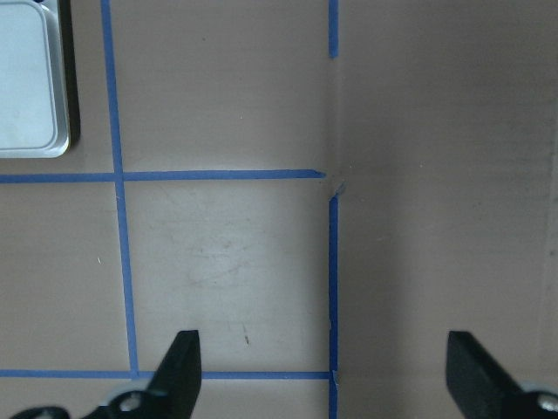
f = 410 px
1. Find the depth of the surface at (91, 326).
It's about 48.4 cm away.
2. what depth is the surface at (466, 306) at
About 47.1 cm.
3. What is the depth value of the surface at (316, 281)?
46.9 cm, roughly.
4. How far into the scene is the surface at (226, 332), counting from the camera?
The camera is 48.2 cm from the surface at (226, 332).
5. The surface at (141, 235) — depth?
Close to 46.3 cm.
6. i need the depth for the surface at (445, 234)
About 45.6 cm from the camera.
7. Give the depth of the surface at (116, 296) relative to the camera.
Roughly 47.7 cm from the viewpoint.
